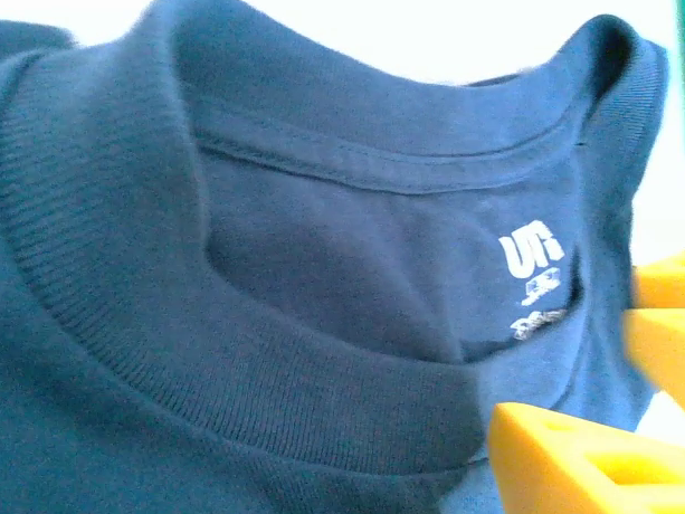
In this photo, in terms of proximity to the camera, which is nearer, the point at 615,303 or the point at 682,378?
the point at 682,378

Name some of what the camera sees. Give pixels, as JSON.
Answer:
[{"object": "ribbed collar", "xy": [238, 362]}]

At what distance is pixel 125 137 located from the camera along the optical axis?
0.075m

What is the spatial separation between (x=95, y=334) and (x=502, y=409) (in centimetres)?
7.6

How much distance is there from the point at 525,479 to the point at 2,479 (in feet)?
0.279

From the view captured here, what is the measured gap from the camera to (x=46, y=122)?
7.2 cm

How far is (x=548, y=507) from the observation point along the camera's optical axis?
71mm

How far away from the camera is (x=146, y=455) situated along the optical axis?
74 mm

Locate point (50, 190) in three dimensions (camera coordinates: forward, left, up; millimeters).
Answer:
(70, 48, 11)

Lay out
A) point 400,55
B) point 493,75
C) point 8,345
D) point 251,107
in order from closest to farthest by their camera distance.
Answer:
point 8,345 → point 251,107 → point 400,55 → point 493,75

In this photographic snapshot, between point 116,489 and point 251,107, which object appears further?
point 251,107

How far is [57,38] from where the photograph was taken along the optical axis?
8.0cm

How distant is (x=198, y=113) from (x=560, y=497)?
0.098 meters

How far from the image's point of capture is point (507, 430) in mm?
85

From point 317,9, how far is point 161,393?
103 millimetres

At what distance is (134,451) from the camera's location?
7.3cm

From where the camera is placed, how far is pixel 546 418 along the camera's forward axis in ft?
0.270

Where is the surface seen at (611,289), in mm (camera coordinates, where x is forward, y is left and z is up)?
(188, -114, -14)
